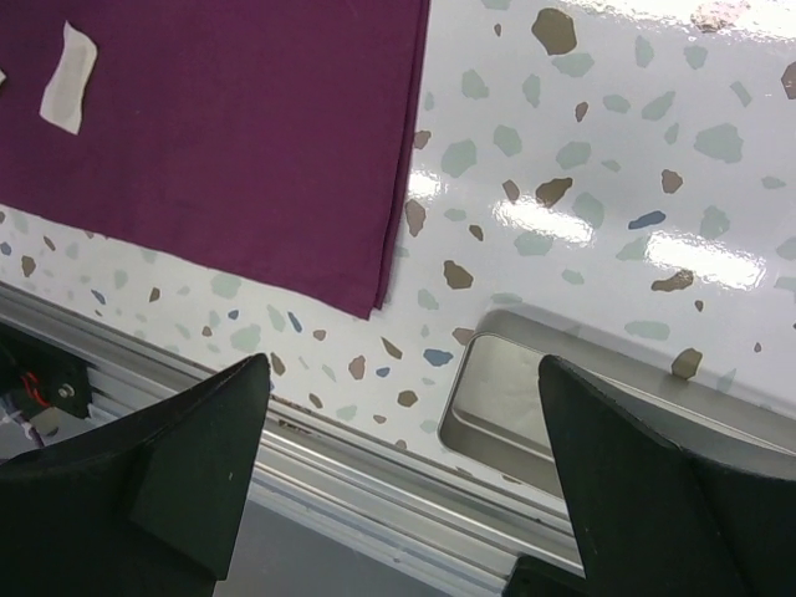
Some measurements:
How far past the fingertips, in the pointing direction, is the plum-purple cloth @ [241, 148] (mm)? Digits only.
176
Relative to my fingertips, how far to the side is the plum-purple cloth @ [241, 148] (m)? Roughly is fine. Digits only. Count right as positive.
-0.10
